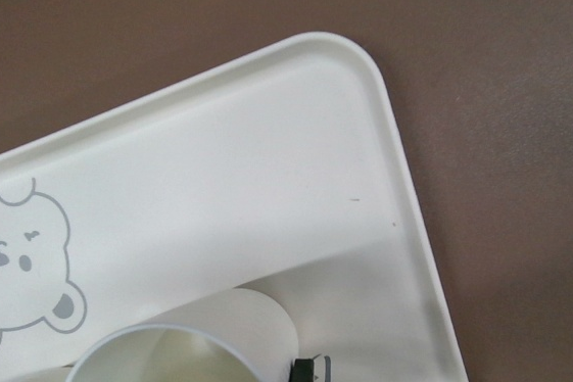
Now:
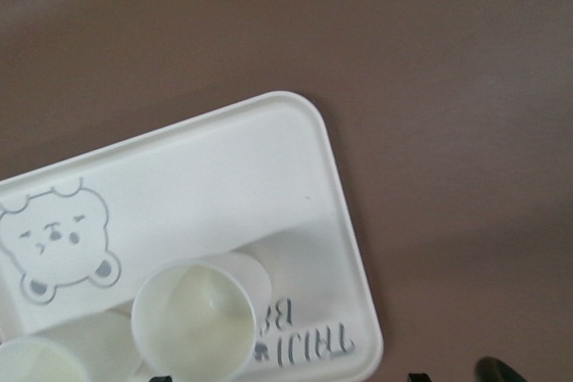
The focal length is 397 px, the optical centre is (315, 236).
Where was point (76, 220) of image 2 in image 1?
[27, 238]
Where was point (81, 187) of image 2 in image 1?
[34, 191]
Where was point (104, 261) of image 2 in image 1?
[65, 296]
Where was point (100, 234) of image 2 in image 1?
[59, 257]
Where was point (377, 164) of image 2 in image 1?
[468, 145]
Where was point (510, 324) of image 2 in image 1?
out of view
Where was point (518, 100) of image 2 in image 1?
out of view
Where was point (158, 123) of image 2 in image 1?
[137, 95]
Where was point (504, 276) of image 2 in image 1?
out of view
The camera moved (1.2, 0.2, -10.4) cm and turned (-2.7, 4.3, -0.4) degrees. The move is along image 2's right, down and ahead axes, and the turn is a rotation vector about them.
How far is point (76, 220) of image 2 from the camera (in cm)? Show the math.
In image 1: (27, 238)
Lens distortion: small
With the camera's turn undone = (27, 238) rotated by (2.7, -4.3, 0.4) degrees = (-21, 217)
Disparity in x = -21 - 76 = -97 px
Pixels from centre = -21 - 315 = -336 px
Depth = (focal length * move right - pixels from centre * move ahead) / disparity = (397 * 1.2 - (-336) * (-10.4)) / (-97) = (476.4 - 3494.4) / (-97) = -3018 / (-97) = 31.1 cm
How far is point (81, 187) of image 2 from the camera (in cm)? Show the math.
In image 1: (34, 191)
Lens distortion: small
With the camera's turn undone = (34, 191) rotated by (2.7, -4.3, 0.4) degrees = (-15, 166)
Disparity in x = -15 - 81 = -96 px
Pixels from centre = -15 - 315 = -330 px
Depth = (focal length * move right - pixels from centre * move ahead) / disparity = (397 * 1.2 - (-330) * (-10.4)) / (-96) = (476.4 - 3432) / (-96) = -2955.6 / (-96) = 30.8 cm
